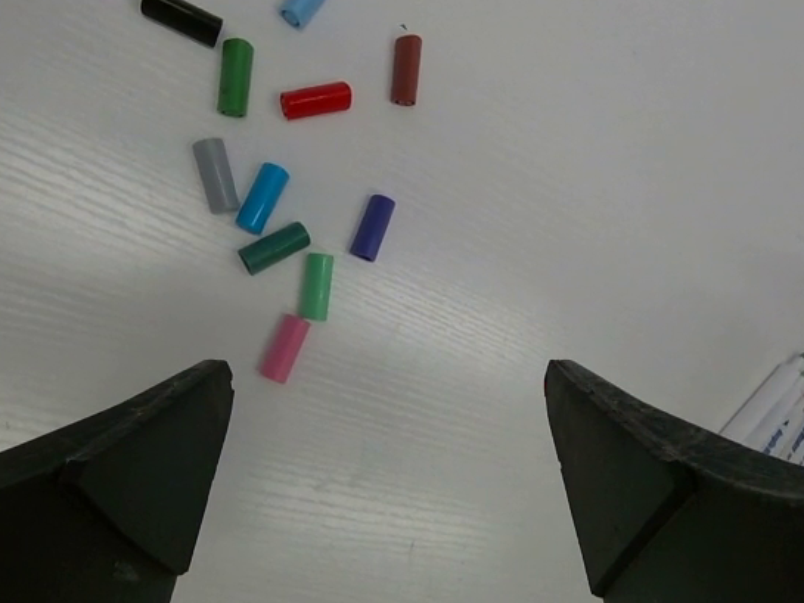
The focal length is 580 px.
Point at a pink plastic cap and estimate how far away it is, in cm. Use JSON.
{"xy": [289, 339], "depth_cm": 26.0}
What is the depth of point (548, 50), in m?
0.308
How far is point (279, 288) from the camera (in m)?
0.261
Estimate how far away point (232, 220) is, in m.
0.251
